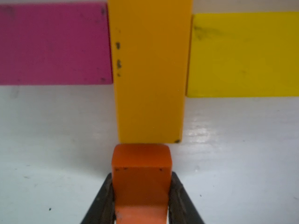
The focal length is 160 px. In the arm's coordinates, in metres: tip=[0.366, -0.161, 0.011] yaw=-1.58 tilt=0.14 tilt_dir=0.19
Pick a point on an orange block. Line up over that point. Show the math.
Orange block: pixel (140, 196)
Going straight down, the gripper lands at: (143, 179)
Gap right in the image ≈ -0.001 m
Gap up in the image ≈ 0.005 m, after correcting for the viewing angle (in raw pixels, the point is below the landing spot)
Image right, in the arm's axes = (cos(yaw), sin(yaw)) = (cos(-1.58), sin(-1.58)) = (-0.009, -1.000)
Image up, in the arm's axes = (-sin(yaw), cos(yaw)) = (1.000, -0.009)
Move = gap right × image right + gap up × image up = -0.001 × (-0.009, -1.000) + 0.005 × (1.000, -0.009) = (0.005, 0.001) m
Target = tip + move = (0.366, -0.161) + (0.005, 0.001) = (0.371, -0.160) m
Length of the move = √(0.005² + 0.001²) = 0.005 m
Lined up before moving (within 0.02 m)? 0.005 < 0.02, so yes
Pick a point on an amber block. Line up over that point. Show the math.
Amber block: pixel (148, 50)
Going straight down, the gripper lands at: (143, 179)
Gap right in the image ≈ 0.003 m
Gap up in the image ≈ 0.073 m
Image right, in the arm's axes = (cos(yaw), sin(yaw)) = (cos(-1.58), sin(-1.58)) = (-0.009, -1.000)
Image up, in the arm's axes = (-sin(yaw), cos(yaw)) = (1.000, -0.009)
Move = gap right × image right + gap up × image up = 0.003 × (-0.009, -1.000) + 0.073 × (1.000, -0.009) = (0.073, -0.004) m
Target = tip + move = (0.366, -0.161) + (0.073, -0.004) = (0.439, -0.165) m
Length of the move = √(0.073² + (-0.004)²) = 0.073 m
Lined up before moving (within 0.02 m)? 0.073 ≥ 0.02, so no
